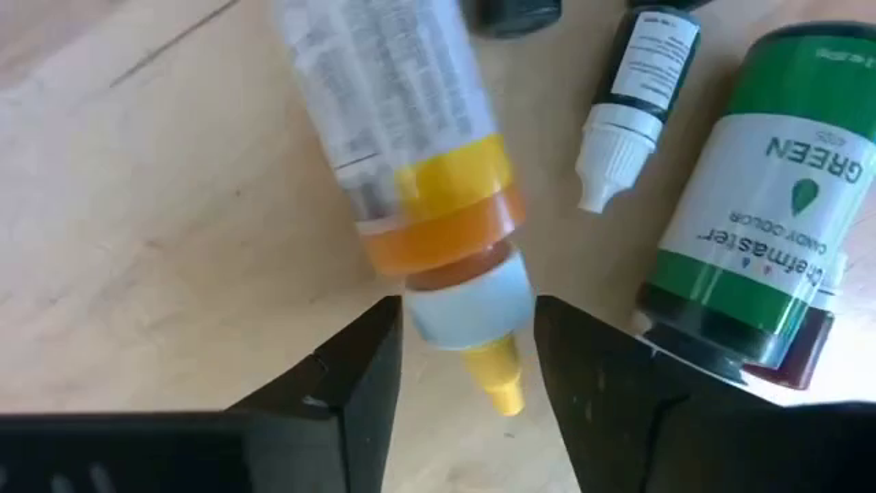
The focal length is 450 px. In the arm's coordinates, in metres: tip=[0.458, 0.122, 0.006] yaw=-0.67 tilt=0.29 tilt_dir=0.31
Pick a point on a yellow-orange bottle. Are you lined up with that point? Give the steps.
Yellow-orange bottle: at (385, 62)
Spot straight below the gripper: (480, 321)
Error right in the image ≈ -0.023 m
Error up in the image ≈ 0.055 m
Image right, in the arm's axes = (cos(yaw), sin(yaw)) = (cos(-0.67), sin(-0.67)) = (0.784, -0.621)
Image up, in the arm's axes = (-sin(yaw), cos(yaw)) = (0.621, 0.784)
Move = error right × image right + error up × image up = -0.023 × (0.784, -0.621) + 0.055 × (0.621, 0.784) = (0.016, 0.057) m
Target = tip + move = (0.458, 0.122) + (0.016, 0.057) = (0.474, 0.179) m
Length of the move = √(0.016² + 0.057²) = 0.059 m
Lined up (within 0.02 m)? 0.059 ≥ 0.02, so no
